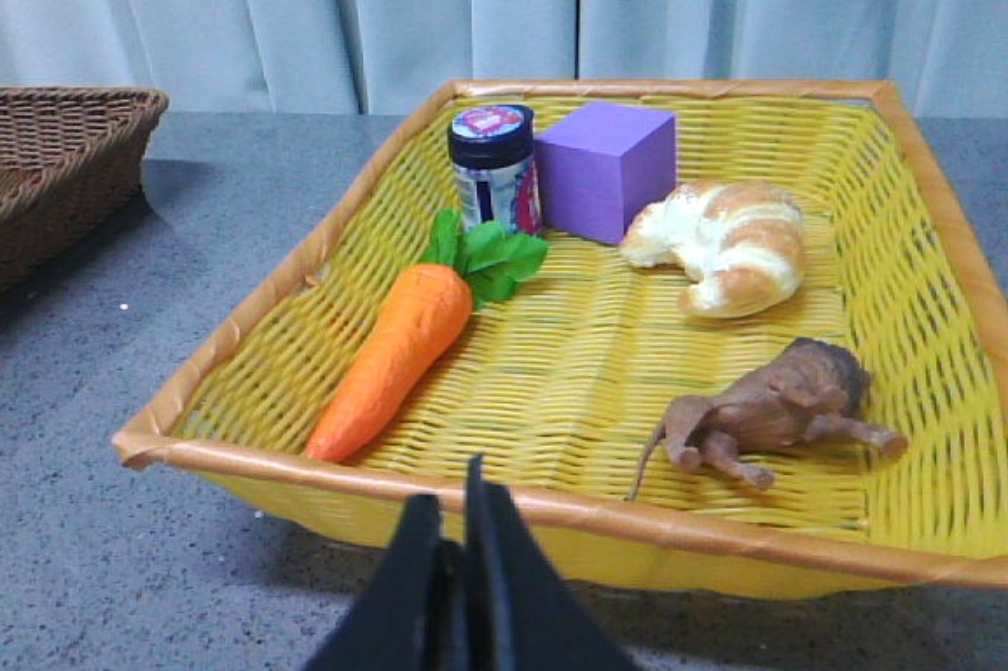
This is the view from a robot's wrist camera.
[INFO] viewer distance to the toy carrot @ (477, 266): 464 mm
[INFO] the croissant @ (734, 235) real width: 98 mm
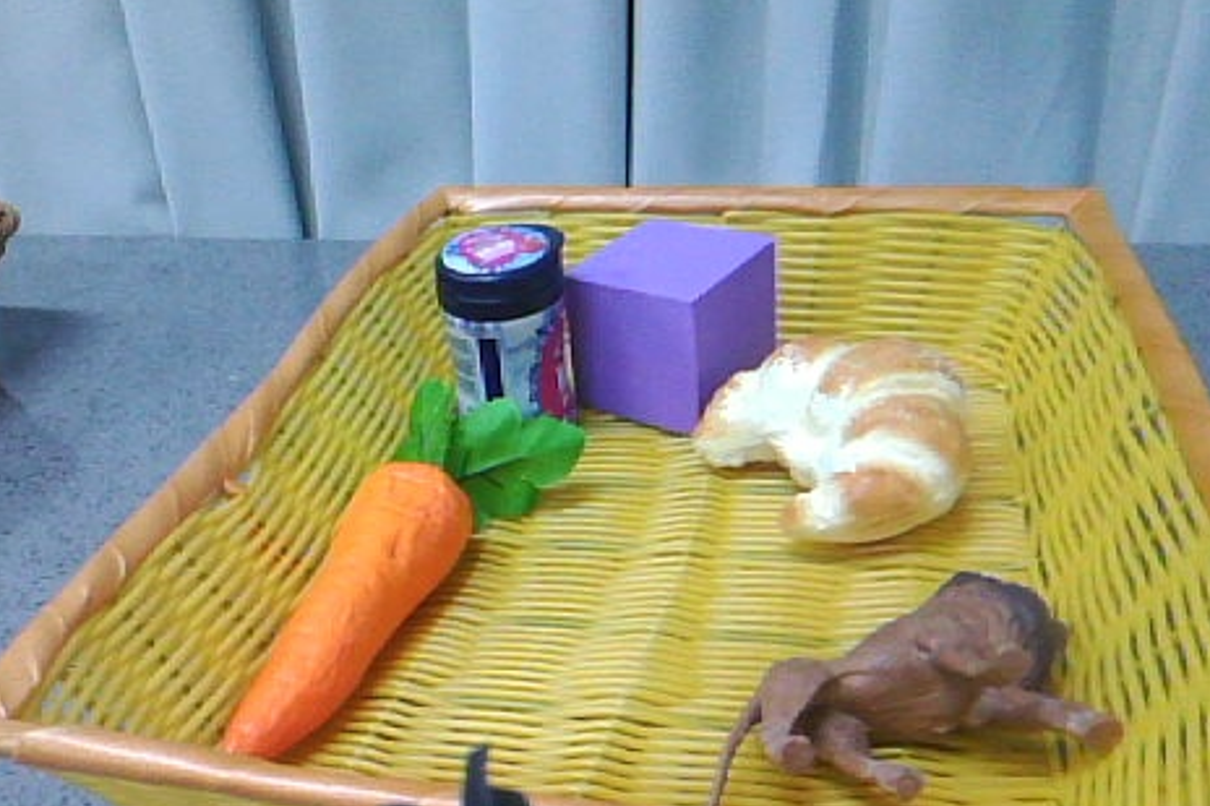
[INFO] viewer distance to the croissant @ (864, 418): 432 mm
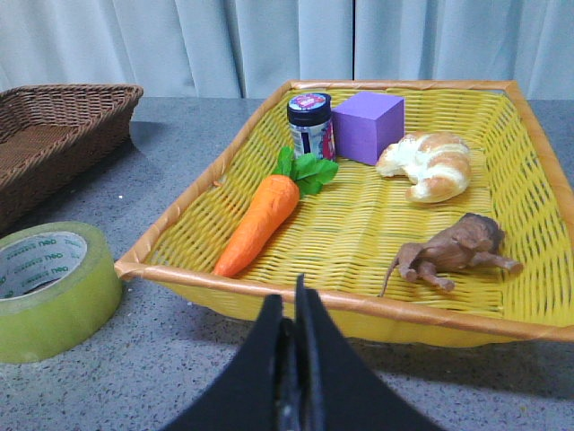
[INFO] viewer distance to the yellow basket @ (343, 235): 409 mm
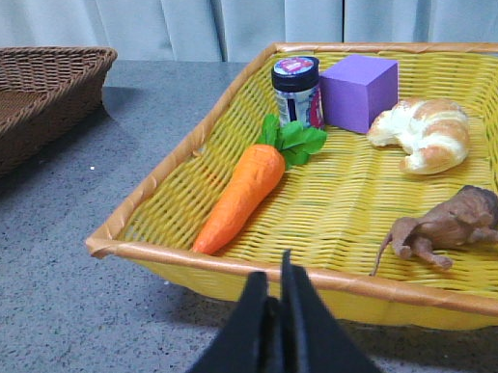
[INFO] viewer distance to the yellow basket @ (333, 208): 408 mm
